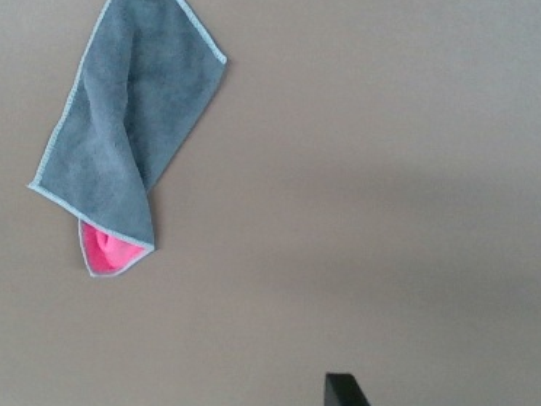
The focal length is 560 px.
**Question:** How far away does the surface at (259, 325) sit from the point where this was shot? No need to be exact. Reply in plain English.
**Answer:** I'd say 57 centimeters.

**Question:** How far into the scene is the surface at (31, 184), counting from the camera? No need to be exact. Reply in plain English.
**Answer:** It's roughly 52 centimeters from the lens.

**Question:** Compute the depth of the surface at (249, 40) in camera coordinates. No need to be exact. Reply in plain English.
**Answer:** Roughly 50 centimeters from the viewpoint.

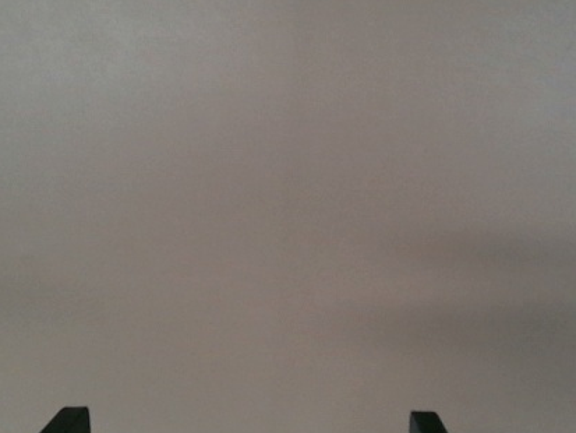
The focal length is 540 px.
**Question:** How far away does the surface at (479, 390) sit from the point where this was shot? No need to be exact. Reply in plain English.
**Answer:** I'd say 59 centimeters.

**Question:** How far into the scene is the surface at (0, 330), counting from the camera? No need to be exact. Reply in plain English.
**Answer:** It's roughly 60 centimeters from the lens.

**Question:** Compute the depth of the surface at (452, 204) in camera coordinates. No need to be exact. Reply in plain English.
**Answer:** Roughly 55 centimeters from the viewpoint.

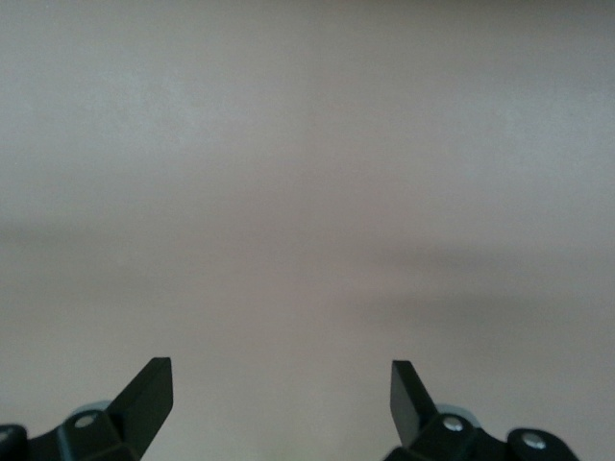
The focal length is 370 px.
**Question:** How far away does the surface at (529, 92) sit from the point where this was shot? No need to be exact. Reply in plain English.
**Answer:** I'd say 52 centimeters.

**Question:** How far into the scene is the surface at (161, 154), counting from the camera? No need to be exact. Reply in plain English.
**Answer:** It's roughly 55 centimeters from the lens.

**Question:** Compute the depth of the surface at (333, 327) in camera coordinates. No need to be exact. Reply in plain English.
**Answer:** Roughly 60 centimeters from the viewpoint.

